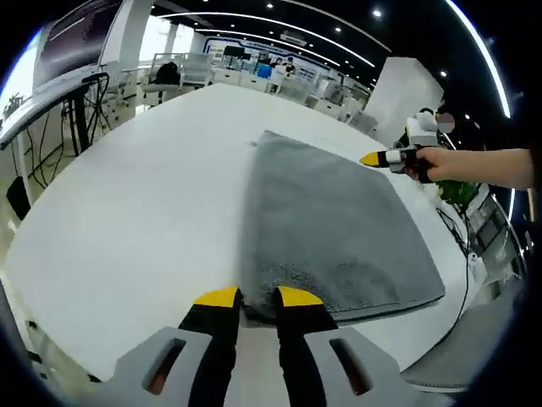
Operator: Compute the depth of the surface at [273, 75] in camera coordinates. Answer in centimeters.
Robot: The camera is 262.5 centimeters from the surface at [273, 75].
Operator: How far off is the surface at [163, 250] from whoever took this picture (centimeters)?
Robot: Its depth is about 13.1 centimeters.
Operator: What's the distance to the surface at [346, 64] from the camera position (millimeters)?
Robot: That's 4146 millimeters.
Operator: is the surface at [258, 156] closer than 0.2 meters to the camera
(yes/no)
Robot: no
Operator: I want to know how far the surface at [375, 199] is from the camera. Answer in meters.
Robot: 0.312 meters from the camera.
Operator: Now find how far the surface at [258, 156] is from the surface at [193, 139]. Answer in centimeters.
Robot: About 11.6 centimeters, straight-line.
